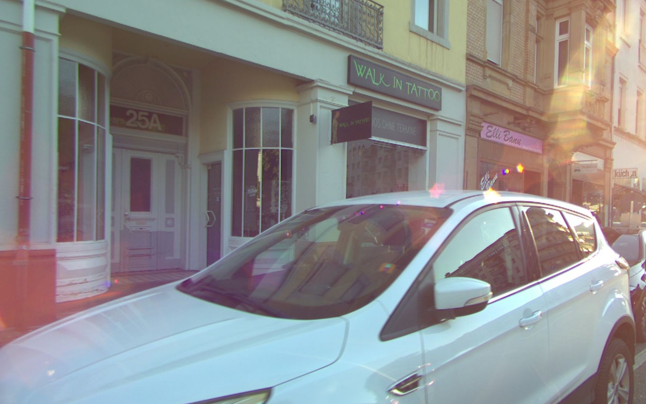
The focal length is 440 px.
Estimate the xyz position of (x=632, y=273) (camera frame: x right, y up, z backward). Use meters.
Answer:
(2.43, -0.54, -3.42)

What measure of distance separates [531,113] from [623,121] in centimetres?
1065

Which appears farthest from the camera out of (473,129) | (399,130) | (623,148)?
(623,148)

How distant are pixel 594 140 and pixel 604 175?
12.8 feet

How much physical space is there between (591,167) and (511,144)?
4.53 m

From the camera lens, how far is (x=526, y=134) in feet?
42.8

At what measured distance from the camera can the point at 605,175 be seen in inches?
700

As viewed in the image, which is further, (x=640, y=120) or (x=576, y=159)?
(x=640, y=120)

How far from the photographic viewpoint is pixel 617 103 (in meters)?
18.8

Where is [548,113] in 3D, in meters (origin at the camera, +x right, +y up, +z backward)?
(6.91, 2.58, -13.54)

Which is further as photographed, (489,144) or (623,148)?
(623,148)

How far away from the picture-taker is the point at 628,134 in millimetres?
19762

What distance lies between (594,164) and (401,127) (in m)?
8.98

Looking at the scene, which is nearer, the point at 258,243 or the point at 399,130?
the point at 258,243

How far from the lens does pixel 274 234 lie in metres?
2.82

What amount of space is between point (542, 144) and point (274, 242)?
43.5ft

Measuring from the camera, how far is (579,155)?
52.1ft

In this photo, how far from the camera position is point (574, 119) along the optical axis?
529 inches

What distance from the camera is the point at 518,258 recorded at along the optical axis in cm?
336

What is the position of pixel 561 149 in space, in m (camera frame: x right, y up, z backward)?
(7.94, 1.65, -14.66)

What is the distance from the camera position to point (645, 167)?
21988mm

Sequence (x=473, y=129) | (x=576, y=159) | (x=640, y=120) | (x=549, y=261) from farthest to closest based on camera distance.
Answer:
(x=640, y=120) > (x=576, y=159) > (x=473, y=129) > (x=549, y=261)

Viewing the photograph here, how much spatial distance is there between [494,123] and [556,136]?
3395 millimetres
